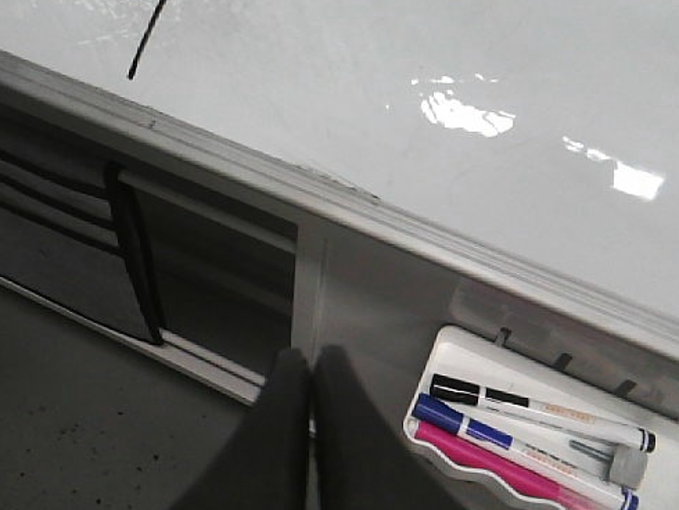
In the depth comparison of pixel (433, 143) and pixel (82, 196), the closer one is pixel (433, 143).
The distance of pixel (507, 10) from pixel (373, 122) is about 8 cm.
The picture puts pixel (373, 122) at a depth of 34 cm.
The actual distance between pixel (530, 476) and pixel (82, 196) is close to 38 cm.
